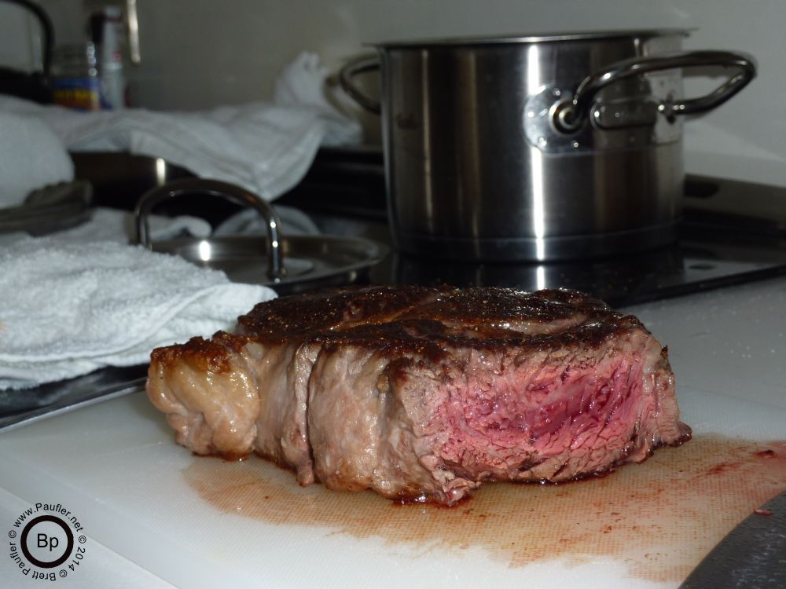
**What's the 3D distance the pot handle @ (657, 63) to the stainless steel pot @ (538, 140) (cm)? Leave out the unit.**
8.6

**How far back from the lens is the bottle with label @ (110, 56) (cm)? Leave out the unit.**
155.6

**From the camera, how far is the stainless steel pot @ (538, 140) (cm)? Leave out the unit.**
93.9

